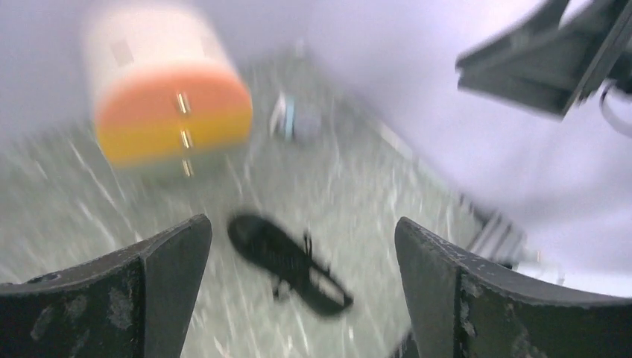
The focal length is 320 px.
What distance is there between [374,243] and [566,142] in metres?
0.423

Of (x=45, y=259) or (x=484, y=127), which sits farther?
(x=484, y=127)

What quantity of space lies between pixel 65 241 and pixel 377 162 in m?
0.626

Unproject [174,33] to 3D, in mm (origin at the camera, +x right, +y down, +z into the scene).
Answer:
(-201, -210, 454)

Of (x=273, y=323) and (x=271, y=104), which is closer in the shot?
(x=273, y=323)

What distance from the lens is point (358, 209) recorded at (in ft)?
2.263

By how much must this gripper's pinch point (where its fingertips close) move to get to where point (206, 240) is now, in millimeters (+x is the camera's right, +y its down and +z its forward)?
(-42, 9, -7)

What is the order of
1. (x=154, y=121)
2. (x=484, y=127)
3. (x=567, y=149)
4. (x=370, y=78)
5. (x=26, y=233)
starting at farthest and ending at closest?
(x=370, y=78), (x=484, y=127), (x=567, y=149), (x=26, y=233), (x=154, y=121)

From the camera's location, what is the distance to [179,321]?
0.374 feet

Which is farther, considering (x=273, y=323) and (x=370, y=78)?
(x=370, y=78)

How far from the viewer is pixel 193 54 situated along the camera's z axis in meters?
0.440

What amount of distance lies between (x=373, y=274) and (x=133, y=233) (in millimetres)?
434

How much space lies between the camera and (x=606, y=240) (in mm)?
659

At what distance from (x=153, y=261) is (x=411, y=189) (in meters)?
0.723

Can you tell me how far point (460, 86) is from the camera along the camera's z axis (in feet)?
0.872

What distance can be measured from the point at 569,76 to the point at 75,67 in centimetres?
68.7

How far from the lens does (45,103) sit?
0.556m

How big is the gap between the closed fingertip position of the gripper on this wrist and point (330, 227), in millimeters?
505

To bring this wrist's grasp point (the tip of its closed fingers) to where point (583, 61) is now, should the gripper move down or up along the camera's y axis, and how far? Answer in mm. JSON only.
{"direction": "up", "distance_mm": 102}

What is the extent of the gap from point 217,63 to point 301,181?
12.09 inches

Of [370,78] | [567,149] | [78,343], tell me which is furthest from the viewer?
[370,78]

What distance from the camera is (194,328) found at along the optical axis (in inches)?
19.18

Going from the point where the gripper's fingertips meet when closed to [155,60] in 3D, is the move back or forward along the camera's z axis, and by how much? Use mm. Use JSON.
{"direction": "forward", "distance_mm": 264}

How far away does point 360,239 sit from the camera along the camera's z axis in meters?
0.651

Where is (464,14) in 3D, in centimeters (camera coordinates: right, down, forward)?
(29.7, -33.0, 63.3)

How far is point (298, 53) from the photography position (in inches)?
36.40

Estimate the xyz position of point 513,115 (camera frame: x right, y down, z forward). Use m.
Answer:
(0.412, -0.135, 0.663)
